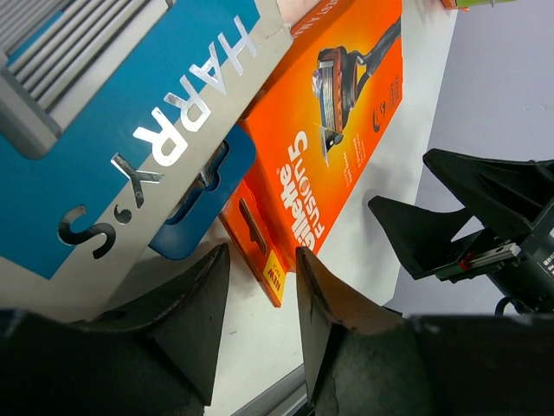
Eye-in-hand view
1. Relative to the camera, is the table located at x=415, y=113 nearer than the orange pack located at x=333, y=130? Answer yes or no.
no
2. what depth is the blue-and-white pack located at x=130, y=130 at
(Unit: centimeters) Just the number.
7.6
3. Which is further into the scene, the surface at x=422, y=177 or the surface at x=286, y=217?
surface at x=422, y=177
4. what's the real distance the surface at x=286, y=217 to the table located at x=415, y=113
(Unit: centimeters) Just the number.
33.3
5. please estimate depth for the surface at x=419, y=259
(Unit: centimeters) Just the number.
30.4
